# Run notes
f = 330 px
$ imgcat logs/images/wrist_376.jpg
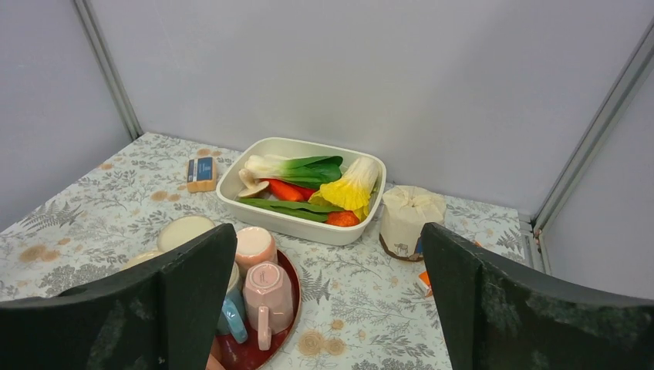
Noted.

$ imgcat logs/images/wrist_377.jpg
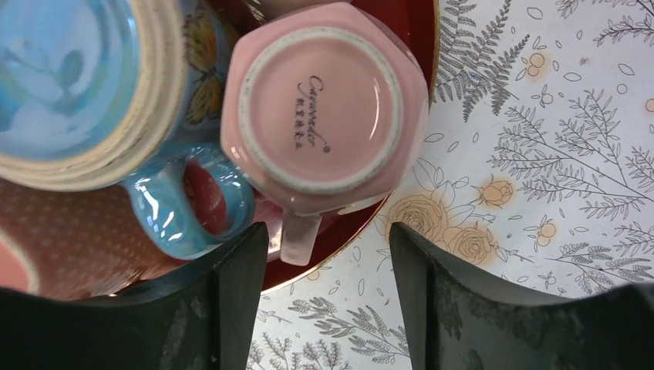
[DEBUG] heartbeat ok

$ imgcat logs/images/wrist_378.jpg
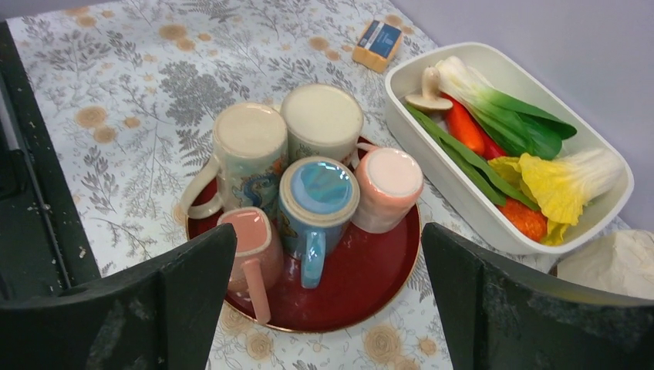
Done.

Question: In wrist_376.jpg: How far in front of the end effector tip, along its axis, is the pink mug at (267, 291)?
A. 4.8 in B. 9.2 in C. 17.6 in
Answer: A

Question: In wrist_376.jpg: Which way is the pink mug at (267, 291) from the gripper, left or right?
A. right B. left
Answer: B

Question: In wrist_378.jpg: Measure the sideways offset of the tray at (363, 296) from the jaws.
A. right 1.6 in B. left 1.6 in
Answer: A

